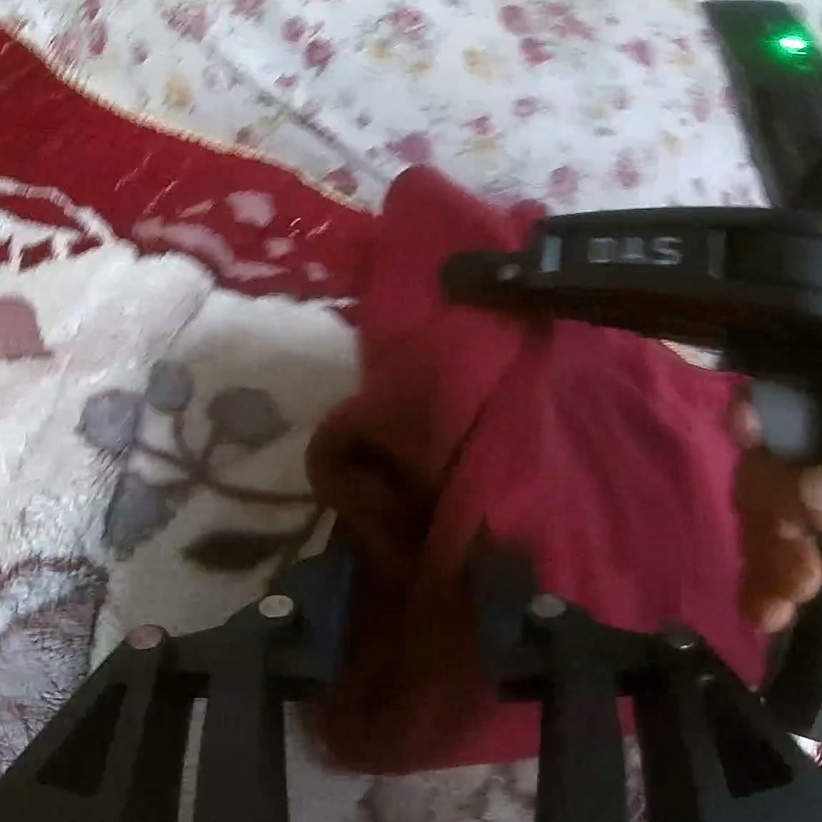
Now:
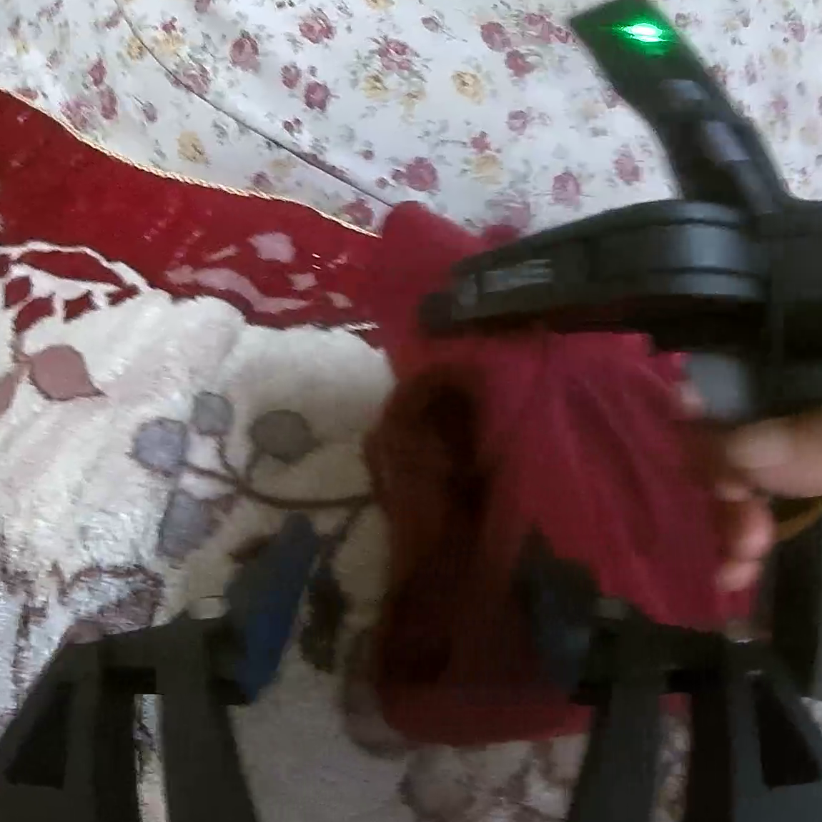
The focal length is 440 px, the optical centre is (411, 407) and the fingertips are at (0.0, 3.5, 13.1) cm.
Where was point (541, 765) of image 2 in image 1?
[503, 781]
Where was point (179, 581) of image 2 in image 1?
[127, 577]
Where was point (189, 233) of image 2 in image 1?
[164, 184]
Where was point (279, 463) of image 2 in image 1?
[241, 448]
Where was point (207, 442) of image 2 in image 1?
[163, 419]
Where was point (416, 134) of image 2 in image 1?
[417, 106]
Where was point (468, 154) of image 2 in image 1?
[468, 134]
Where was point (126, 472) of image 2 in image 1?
[71, 449]
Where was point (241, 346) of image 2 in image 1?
[207, 313]
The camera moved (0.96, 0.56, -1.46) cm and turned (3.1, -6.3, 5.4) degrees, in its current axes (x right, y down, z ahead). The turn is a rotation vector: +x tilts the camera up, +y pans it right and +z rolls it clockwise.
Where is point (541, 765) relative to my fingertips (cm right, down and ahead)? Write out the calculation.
Same point in image 1: (503, 781)
Lens distortion: too large to triangulate
Estimated depth ≈ 11.4 cm
Right of the camera ≈ 4.7 cm
Down from the camera ≈ 12.9 cm
Offset = (right, down, depth) − fingertips = (4.7, 12.9, 11.4) − (0.0, 3.5, 13.1) = (4.7, 9.4, -1.7) cm
Between the fingers? no
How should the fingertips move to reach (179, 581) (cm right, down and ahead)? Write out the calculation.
Same point in image 1: (127, 577)
Lens distortion: too large to triangulate
Estimated depth ≈ 12.4 cm
Right of the camera ≈ -7.7 cm
Down from the camera ≈ 5.8 cm
Offset = (right, down, depth) − fingertips = (-7.7, 5.8, 12.4) − (0.0, 3.5, 13.1) = (-7.7, 2.3, -0.7) cm
Between the fingers? no
